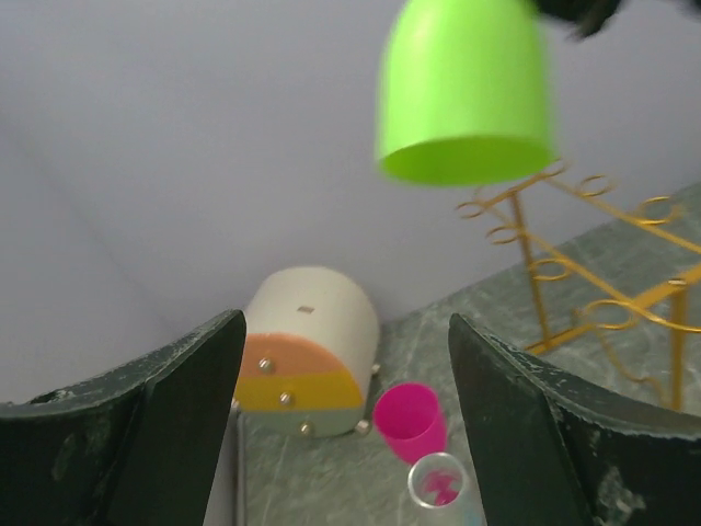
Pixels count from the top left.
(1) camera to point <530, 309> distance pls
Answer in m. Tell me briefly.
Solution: Point <530, 309> lies at roughly 0.804m from the camera.
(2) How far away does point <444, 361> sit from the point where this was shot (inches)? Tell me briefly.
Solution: The depth of point <444, 361> is 30.6in.
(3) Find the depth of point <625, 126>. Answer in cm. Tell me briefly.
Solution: Relative to the camera, point <625, 126> sits at a depth of 82.0cm.
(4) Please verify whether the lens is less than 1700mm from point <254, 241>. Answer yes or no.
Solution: yes
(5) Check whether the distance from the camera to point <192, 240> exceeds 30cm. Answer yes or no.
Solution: yes
